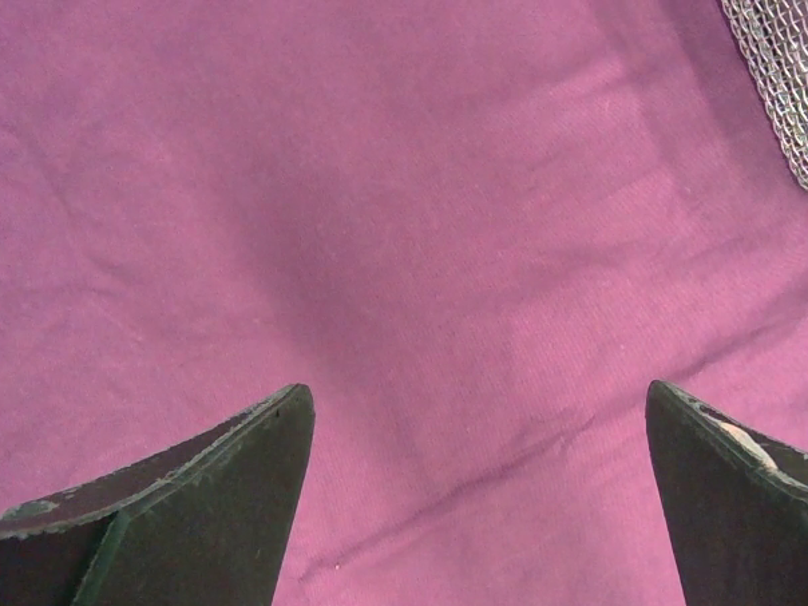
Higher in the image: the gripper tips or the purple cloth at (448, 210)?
the purple cloth at (448, 210)
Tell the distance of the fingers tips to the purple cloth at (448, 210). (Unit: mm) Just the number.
134
